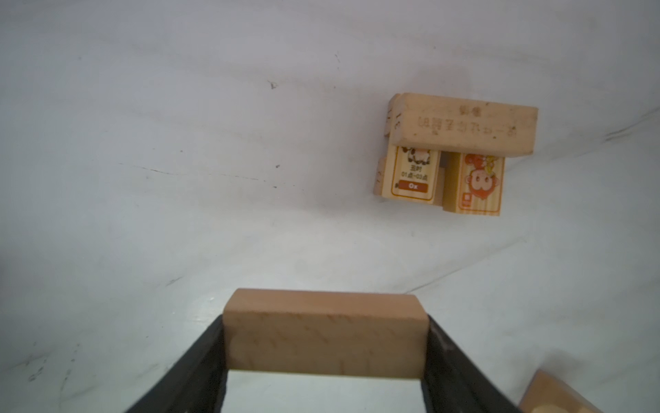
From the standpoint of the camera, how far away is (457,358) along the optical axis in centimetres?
6.9

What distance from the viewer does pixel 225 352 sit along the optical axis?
0.087 meters

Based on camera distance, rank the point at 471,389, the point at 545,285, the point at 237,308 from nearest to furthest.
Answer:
the point at 471,389, the point at 237,308, the point at 545,285

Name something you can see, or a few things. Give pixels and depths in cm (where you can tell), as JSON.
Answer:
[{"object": "plain wood block", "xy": [326, 334], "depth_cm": 8.4}, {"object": "tower", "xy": [461, 154]}]

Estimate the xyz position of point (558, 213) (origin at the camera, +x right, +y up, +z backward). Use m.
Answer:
(0.181, -0.013, -0.176)

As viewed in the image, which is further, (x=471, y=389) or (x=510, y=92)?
(x=510, y=92)

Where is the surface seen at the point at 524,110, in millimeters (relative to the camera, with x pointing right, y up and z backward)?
(110, 43, -126)

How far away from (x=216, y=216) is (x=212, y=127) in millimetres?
59

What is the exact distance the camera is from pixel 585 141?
0.175m

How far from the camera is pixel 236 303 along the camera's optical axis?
3.48 inches

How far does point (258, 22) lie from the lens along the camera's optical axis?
0.525ft

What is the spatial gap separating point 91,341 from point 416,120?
25.9 centimetres

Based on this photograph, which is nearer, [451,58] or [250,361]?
[250,361]

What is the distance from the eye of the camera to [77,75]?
15.6 cm

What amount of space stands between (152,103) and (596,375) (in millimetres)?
389

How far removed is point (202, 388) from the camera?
0.074 meters

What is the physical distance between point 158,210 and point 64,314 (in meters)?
0.096

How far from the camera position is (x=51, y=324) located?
164mm
